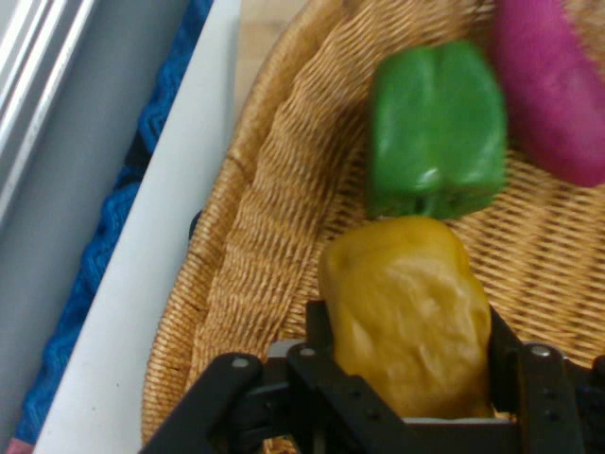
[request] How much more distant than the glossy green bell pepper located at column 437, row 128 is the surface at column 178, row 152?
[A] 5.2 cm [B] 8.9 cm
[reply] [B] 8.9 cm
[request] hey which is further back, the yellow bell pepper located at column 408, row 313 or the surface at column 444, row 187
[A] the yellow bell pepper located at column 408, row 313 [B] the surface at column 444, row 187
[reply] [B] the surface at column 444, row 187
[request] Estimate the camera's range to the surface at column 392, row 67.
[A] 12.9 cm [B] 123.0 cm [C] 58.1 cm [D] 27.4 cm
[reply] [D] 27.4 cm
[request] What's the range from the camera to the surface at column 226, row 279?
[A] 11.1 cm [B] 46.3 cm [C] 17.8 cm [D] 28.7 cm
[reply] [D] 28.7 cm
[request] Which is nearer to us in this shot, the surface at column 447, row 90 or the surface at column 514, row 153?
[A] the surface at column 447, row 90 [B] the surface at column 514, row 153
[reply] [A] the surface at column 447, row 90
